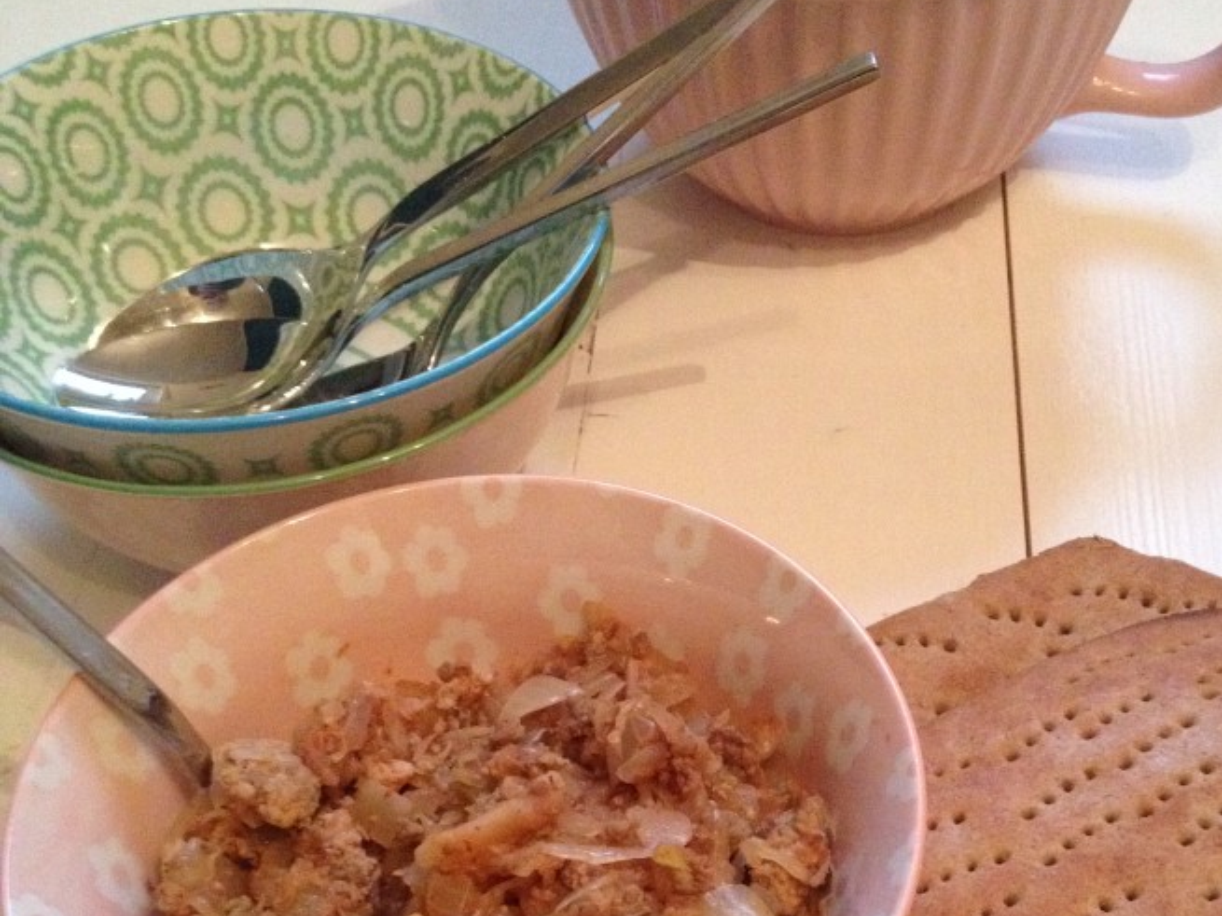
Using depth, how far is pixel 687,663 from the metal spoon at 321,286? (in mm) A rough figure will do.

117 mm

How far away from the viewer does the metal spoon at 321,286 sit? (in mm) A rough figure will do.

Around 382 mm.

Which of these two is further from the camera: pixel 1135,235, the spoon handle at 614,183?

pixel 1135,235

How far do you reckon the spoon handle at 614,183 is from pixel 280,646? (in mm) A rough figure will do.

I'd say 102 mm.

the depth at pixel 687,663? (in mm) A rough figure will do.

Approximately 329 mm.

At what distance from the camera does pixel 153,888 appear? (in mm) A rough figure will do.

It's 304 mm away.

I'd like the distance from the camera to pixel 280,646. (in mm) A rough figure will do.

Approximately 320 mm.

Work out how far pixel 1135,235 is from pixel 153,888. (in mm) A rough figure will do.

The distance is about 266 mm.

